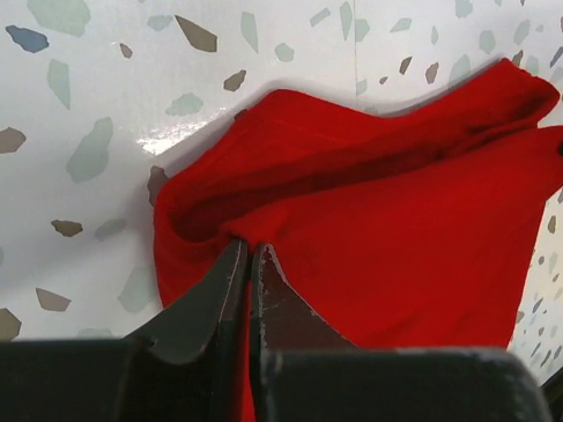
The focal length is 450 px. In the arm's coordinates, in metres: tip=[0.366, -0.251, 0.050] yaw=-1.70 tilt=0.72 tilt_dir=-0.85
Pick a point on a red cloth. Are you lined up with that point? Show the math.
Red cloth: at (400, 221)
Where the gripper would land if it went straight down: (211, 216)
Error right in the picture ≈ 0.093 m
Error up in the picture ≈ -0.019 m
Picture right, in the arm's axes = (cos(yaw), sin(yaw)) = (cos(-1.70), sin(-1.70)) = (-0.129, -0.992)
Picture up, in the arm's axes = (-sin(yaw), cos(yaw)) = (0.992, -0.129)
Move = error right · picture right + error up · picture up = 0.093 · (-0.129, -0.992) + (-0.019) · (0.992, -0.129) = (-0.031, -0.090) m
New position = tip + move = (0.366, -0.251) + (-0.031, -0.090) = (0.335, -0.341) m
Distance to move = √((-0.031)² + (-0.090)²) = 0.095 m
Lined up (within 0.02 m)? 0.095 ≥ 0.02, so no
